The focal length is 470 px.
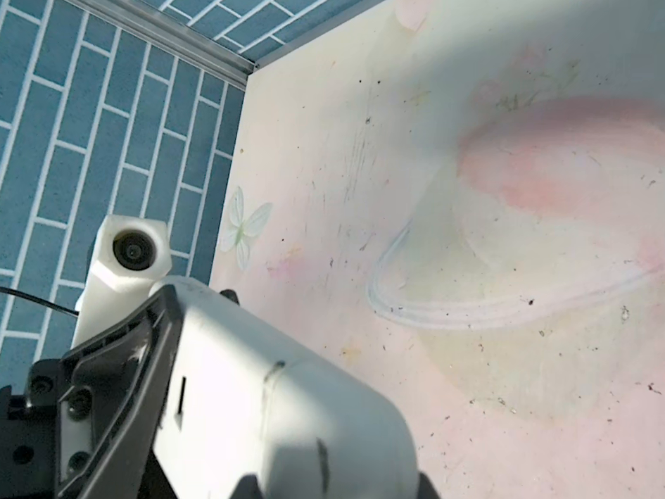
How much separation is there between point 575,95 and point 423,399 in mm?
223

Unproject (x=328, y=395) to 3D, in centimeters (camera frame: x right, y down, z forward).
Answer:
(-0.1, 2.5, 9.0)

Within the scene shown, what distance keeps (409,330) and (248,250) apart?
0.892ft

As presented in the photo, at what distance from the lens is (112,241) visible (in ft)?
0.773

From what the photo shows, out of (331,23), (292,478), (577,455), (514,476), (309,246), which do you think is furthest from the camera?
(331,23)

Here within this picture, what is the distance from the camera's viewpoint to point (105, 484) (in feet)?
0.518

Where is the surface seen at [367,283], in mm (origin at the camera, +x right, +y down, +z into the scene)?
(31, 28, 421)

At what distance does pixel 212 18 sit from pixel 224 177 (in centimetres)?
21.4

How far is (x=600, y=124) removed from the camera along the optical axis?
0.297m

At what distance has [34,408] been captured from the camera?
0.604 ft

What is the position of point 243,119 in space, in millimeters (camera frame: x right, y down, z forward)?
(-126, -173, 669)

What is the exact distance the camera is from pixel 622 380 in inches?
10.38

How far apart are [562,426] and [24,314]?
565 mm

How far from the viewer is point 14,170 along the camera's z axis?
54.8 centimetres

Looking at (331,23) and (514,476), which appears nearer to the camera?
(514,476)

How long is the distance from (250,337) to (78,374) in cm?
10.2

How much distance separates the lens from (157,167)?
2.167 ft

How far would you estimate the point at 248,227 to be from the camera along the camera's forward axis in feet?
1.959

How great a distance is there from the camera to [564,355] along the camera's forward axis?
28.8cm

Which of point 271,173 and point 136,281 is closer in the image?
point 136,281

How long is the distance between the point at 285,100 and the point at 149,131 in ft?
0.678

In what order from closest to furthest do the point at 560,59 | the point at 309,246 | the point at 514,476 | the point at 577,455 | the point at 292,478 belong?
1. the point at 292,478
2. the point at 577,455
3. the point at 514,476
4. the point at 560,59
5. the point at 309,246
